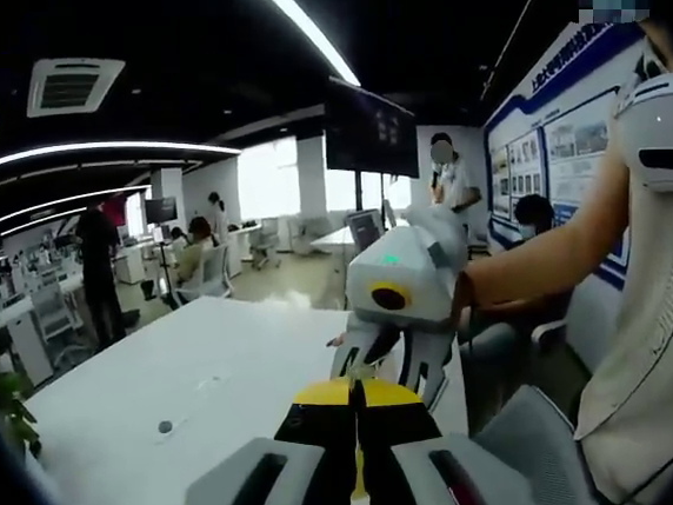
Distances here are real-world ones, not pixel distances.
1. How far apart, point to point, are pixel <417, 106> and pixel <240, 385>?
4403 mm
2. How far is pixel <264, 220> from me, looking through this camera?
4883 mm
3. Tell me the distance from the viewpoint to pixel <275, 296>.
3179 mm
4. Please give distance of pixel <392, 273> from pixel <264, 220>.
5012 mm
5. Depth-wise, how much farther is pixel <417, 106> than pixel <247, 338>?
2769 mm
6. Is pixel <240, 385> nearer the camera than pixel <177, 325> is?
yes
